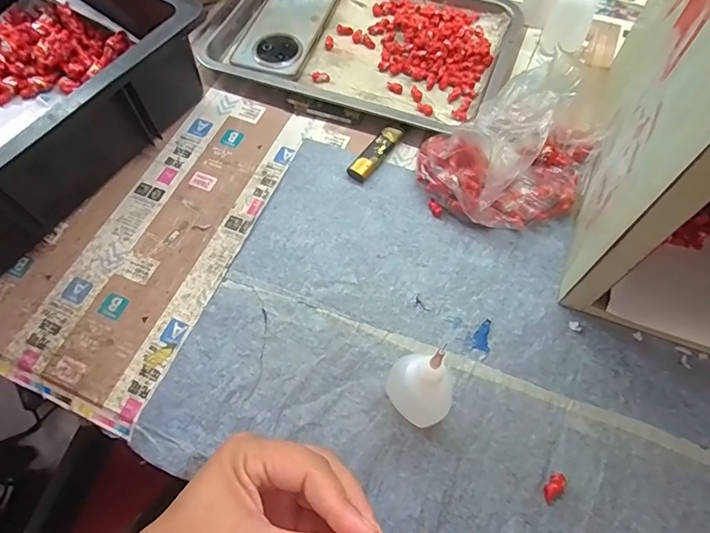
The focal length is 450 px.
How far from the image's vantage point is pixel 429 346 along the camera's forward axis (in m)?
0.344

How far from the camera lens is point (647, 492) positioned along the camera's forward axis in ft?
0.972

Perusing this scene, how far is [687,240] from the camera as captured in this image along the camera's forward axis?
1.189 ft

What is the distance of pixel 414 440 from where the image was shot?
0.315 meters

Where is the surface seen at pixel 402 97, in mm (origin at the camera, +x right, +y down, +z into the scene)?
(49, -172, 459)

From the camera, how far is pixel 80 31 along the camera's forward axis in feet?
1.497

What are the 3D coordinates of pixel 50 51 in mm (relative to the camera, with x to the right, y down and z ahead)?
(-303, -214, 450)

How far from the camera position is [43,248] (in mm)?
389

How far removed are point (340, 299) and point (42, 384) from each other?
235 millimetres

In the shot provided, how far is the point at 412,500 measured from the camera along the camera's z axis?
0.978ft

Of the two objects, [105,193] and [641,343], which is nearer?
[641,343]

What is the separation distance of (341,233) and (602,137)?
0.780ft

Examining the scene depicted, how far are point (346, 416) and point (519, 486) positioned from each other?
124 millimetres

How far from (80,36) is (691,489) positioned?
25.40 inches

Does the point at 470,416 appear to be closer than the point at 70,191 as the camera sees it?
Yes

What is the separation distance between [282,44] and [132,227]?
0.807ft

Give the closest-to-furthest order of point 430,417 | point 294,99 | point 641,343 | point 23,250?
point 430,417 → point 641,343 → point 23,250 → point 294,99

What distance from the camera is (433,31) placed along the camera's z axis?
48.9 centimetres

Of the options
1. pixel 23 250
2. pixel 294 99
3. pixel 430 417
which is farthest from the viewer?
pixel 294 99

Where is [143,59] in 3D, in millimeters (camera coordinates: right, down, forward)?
(-171, -167, 366)

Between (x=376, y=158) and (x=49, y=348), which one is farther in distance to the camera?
(x=376, y=158)

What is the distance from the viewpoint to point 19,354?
0.350 m

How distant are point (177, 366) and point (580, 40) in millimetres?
504
